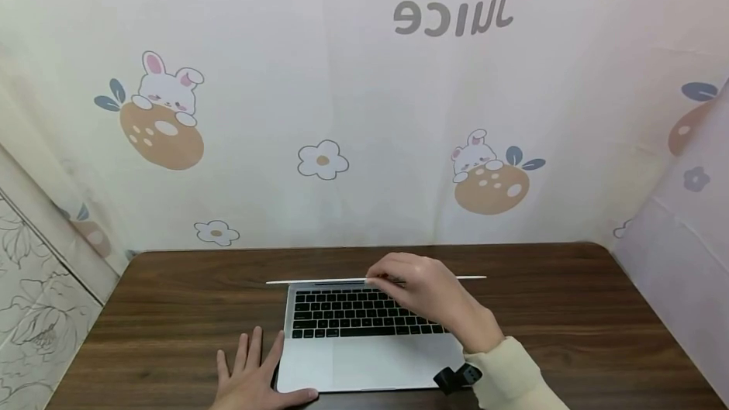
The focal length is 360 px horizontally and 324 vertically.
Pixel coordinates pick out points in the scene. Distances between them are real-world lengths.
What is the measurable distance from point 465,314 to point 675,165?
0.465 metres

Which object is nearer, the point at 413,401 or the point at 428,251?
the point at 413,401

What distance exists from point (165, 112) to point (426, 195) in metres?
0.450

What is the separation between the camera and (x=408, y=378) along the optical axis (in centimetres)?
54.3

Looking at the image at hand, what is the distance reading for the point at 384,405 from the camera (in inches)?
20.43

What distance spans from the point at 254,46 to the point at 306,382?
531mm

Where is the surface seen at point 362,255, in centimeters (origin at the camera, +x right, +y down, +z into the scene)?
(-0.5, 11.9, 75.7)

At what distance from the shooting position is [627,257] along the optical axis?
0.720 m

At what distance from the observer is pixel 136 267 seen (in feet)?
2.369

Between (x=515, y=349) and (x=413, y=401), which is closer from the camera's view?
(x=515, y=349)

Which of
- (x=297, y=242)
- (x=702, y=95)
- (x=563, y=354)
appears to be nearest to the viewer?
(x=702, y=95)

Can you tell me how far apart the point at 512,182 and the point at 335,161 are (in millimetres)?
322

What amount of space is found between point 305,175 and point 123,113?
289mm

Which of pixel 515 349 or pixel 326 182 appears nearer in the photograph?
pixel 515 349

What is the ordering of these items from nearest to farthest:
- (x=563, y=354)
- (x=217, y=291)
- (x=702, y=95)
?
1. (x=702, y=95)
2. (x=563, y=354)
3. (x=217, y=291)

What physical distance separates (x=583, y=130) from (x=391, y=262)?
1.300 ft

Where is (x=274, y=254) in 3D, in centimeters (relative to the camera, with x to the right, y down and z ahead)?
(-19.4, 11.9, 76.8)

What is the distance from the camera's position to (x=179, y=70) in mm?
471

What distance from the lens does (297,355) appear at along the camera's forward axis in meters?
0.568

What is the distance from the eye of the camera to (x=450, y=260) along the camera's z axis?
0.734 meters

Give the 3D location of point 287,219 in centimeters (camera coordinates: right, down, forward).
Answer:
(-15.1, 3.1, 70.1)

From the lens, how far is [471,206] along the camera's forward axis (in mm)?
705

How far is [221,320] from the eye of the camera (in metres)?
0.625
